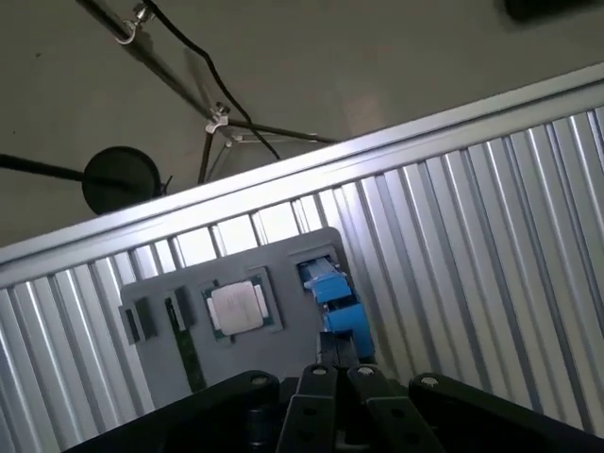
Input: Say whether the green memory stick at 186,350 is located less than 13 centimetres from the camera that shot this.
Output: No.
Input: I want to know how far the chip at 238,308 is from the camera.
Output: 32.5 centimetres.
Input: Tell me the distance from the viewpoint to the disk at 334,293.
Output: 19.3 centimetres.
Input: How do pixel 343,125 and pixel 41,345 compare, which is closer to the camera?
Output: Pixel 41,345.
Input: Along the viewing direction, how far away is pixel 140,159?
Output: 109.1 centimetres.
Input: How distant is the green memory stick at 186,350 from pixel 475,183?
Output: 30.5 centimetres.
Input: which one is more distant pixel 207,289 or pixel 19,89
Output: Pixel 19,89.
